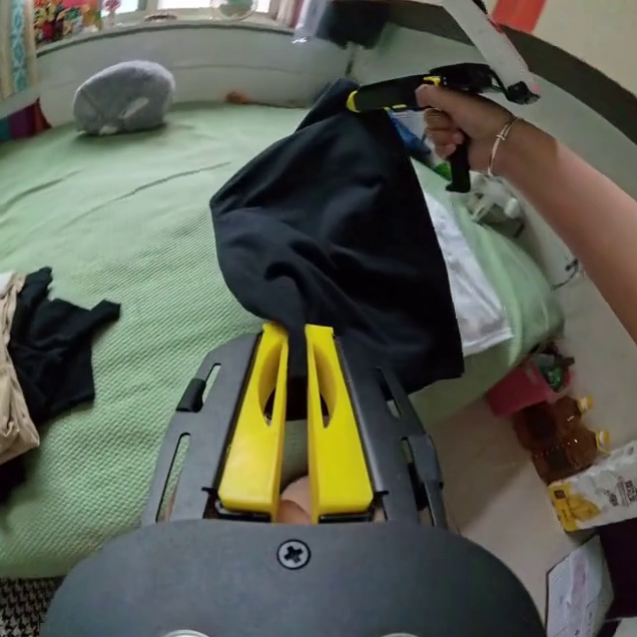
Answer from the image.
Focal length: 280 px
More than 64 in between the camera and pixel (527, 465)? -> No.
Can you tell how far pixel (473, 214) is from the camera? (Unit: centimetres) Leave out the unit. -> 92.5
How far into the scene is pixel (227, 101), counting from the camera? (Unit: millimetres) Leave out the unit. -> 1276
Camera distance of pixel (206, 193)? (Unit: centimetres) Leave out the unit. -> 63.3
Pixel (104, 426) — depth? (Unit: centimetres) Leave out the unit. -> 30.0
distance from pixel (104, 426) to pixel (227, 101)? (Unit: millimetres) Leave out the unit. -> 1706
